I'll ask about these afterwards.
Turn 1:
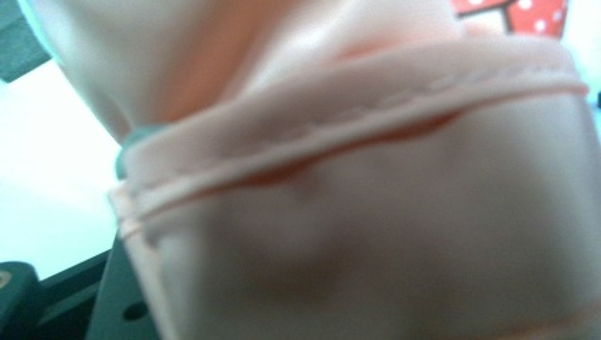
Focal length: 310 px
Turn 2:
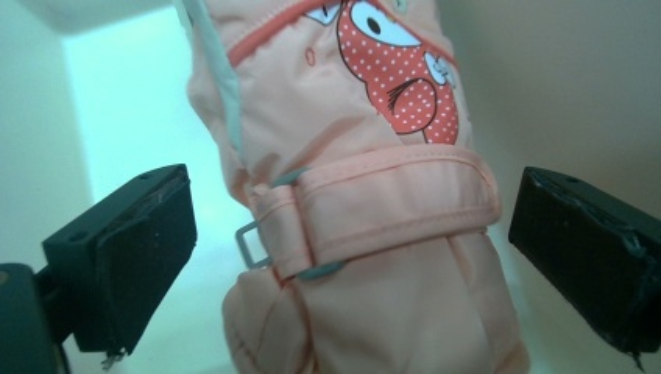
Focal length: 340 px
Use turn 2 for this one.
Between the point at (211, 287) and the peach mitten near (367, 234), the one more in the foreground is the peach mitten near (367, 234).
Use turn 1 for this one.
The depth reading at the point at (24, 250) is 23.6cm.
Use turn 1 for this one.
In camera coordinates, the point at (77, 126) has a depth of 27.3cm.
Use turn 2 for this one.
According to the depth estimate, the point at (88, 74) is 19.5cm from the camera.
